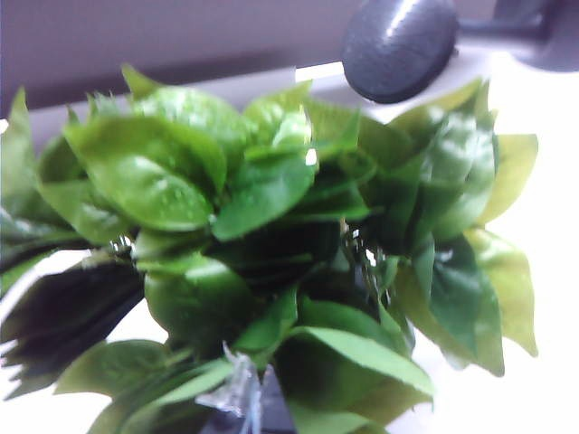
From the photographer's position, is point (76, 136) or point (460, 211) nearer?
point (76, 136)

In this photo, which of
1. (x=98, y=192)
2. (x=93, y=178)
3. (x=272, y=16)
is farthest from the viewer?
(x=272, y=16)

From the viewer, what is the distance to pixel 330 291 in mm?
179

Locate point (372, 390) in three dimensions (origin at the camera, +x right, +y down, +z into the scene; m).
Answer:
(0.028, 0.065, 0.156)

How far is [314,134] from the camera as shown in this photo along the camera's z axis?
0.215m

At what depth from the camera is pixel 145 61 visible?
1.787ft

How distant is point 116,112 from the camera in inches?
7.25

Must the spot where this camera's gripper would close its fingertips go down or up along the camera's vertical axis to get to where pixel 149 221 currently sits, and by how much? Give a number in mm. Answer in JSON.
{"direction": "up", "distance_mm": 36}

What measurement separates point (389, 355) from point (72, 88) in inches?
22.41

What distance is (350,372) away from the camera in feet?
0.492

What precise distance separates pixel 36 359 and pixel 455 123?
25.3 cm

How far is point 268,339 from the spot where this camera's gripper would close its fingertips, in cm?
5.8

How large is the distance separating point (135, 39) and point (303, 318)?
497 millimetres

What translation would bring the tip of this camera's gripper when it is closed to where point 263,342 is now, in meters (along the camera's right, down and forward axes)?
(-0.003, 0.008, 0.058)

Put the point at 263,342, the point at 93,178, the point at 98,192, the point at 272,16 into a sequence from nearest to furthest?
the point at 263,342 < the point at 93,178 < the point at 98,192 < the point at 272,16

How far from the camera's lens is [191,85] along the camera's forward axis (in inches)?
22.87

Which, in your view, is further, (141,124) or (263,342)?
(141,124)

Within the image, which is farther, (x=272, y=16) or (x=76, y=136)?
(x=272, y=16)

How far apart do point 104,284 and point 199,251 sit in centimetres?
8.2

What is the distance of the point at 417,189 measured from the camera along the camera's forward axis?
19.3 cm

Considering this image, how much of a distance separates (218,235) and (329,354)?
0.218ft

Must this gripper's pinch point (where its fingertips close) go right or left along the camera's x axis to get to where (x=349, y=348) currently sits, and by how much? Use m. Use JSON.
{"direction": "right", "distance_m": 0.027}

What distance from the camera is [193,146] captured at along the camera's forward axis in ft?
0.619

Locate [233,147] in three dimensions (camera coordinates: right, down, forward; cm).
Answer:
(-3.0, -3.3, 19.3)

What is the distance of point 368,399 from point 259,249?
0.077m

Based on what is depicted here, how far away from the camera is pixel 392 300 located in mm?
203

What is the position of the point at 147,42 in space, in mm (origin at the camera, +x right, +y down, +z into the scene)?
(-191, -225, 528)
